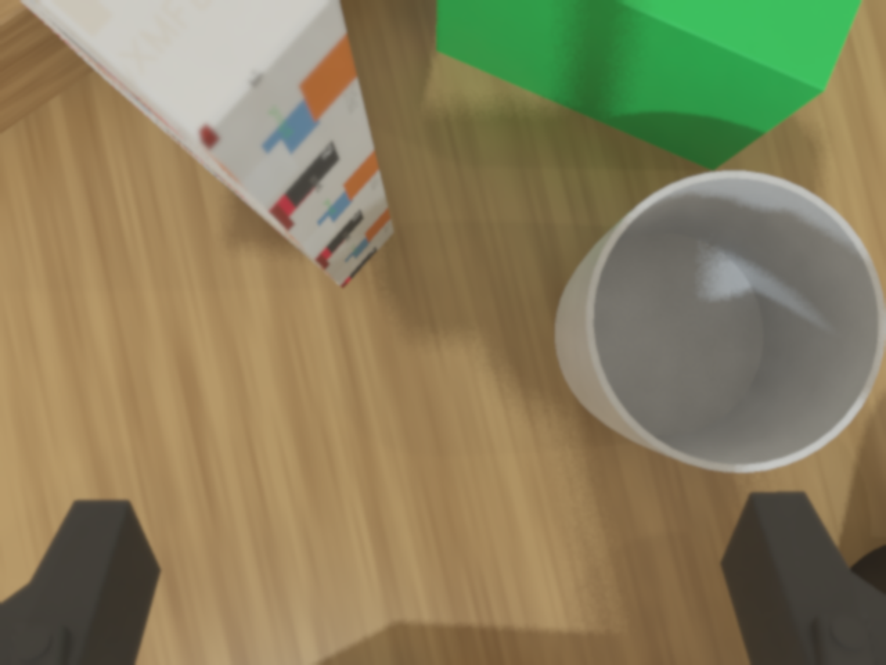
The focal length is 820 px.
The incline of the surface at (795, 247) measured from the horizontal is 88°.
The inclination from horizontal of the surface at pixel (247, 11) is 0°.
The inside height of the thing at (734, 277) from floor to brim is 0.06m.
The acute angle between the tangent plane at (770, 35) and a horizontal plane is 0°.
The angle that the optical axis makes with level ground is 87°.
